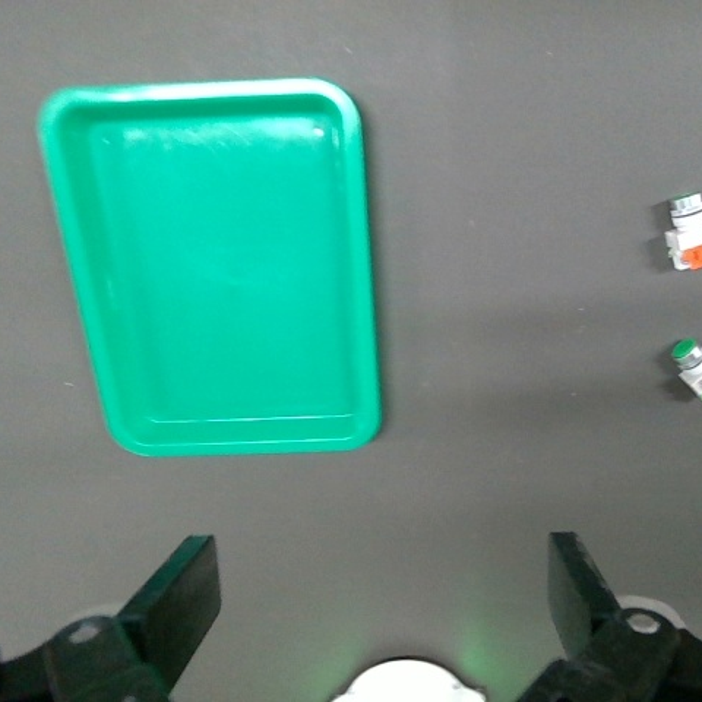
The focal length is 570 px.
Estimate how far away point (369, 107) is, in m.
0.48
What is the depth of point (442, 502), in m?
0.61
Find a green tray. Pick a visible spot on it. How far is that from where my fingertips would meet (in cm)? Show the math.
Where the fingertips would meet: pixel (385, 571), depth ~ 16.4 cm
Green tray: pixel (220, 265), depth ~ 52.5 cm
Forward = object depth - fingertip depth = 52.5 - 16.4 = 36.1 cm
Right of the fingertips ~ -17.7 cm
Down from the fingertips ~ -14.8 cm
Straight-line distance = sqrt(forward**2 + right**2 + down**2) = sqrt(36.1**2 + (-17.7)**2 + (-14.8)**2) = 42.8 cm
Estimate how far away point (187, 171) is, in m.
0.50
